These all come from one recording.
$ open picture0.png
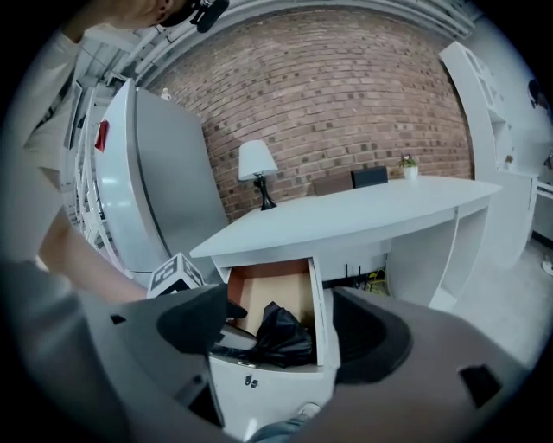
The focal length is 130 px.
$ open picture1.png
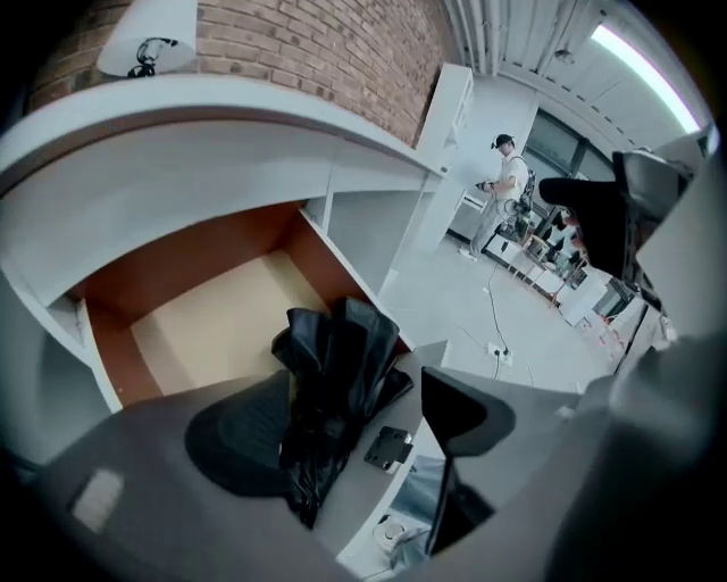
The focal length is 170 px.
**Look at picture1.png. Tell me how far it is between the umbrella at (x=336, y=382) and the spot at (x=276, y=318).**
approx. 14.8 cm

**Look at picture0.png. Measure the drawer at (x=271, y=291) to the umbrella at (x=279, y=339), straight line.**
approx. 21.2 cm

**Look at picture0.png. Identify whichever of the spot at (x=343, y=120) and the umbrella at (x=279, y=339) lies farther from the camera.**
the spot at (x=343, y=120)

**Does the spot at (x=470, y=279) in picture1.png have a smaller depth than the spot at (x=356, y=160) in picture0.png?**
nope

